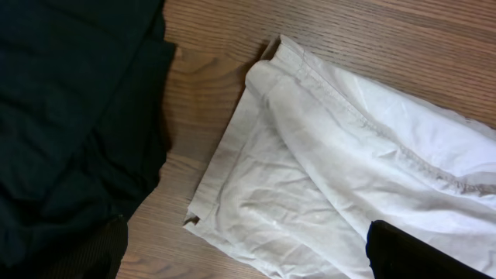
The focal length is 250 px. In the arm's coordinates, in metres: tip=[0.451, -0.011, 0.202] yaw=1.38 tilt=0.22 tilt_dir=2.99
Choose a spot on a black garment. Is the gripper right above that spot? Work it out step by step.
Black garment: pixel (87, 53)
Where the gripper would land: (249, 128)
Error right in the image ≈ -0.165 m
Error up in the image ≈ 0.080 m
Image right, in the arm's axes = (cos(yaw), sin(yaw)) = (cos(1.38), sin(1.38)) = (0.190, 0.982)
Image up, in the arm's axes = (-sin(yaw), cos(yaw)) = (-0.982, 0.190)
Move = error right * image right + error up * image up = -0.165 * (0.190, 0.982) + 0.080 * (-0.982, 0.190) = (-0.110, -0.147) m
Goal = tip + move = (0.451, -0.011) + (-0.110, -0.147) = (0.341, -0.158) m
Distance to move = sqrt((-0.110)^2 + (-0.147)^2) = 0.184 m
Lined up (within 0.02 m)? 0.184 >= 0.02, so no
